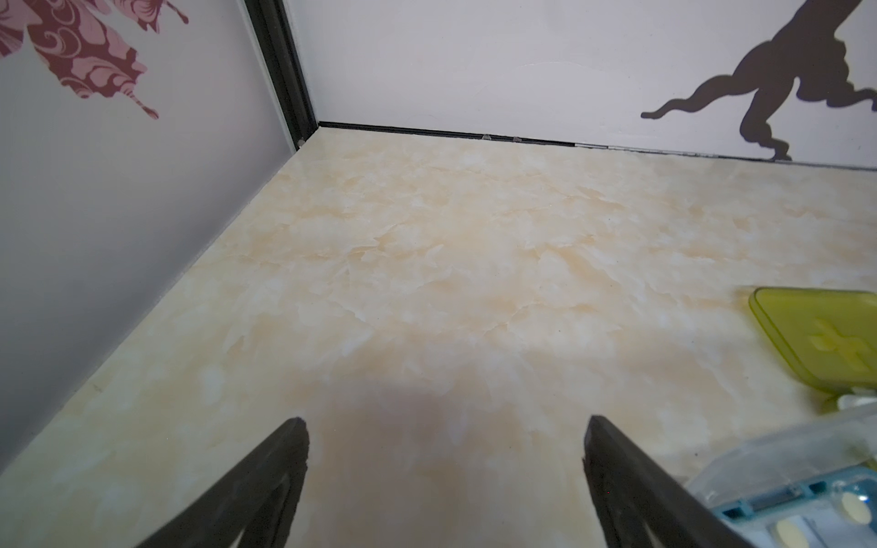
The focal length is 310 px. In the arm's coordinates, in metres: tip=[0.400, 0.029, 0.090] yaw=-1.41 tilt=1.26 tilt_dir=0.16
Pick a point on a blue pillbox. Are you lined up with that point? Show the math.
Blue pillbox: at (798, 489)
Spot straight below the gripper: (439, 496)
Error right in the image ≈ 0.164 m
Error up in the image ≈ 0.000 m
Image right, in the arm's axes = (cos(yaw), sin(yaw)) = (cos(-1.41), sin(-1.41)) = (0.160, -0.987)
Image up, in the arm's axes = (-sin(yaw), cos(yaw)) = (0.987, 0.160)
Move = error right * image right + error up * image up = 0.164 * (0.160, -0.987) + 0.000 * (0.987, 0.160) = (0.026, -0.162) m
Goal = tip + move = (0.400, 0.029) + (0.026, -0.162) = (0.426, -0.133) m
Length of the move = sqrt(0.026^2 + (-0.162)^2) = 0.164 m
Lined up (within 0.02 m)? 0.164 >= 0.02, so no
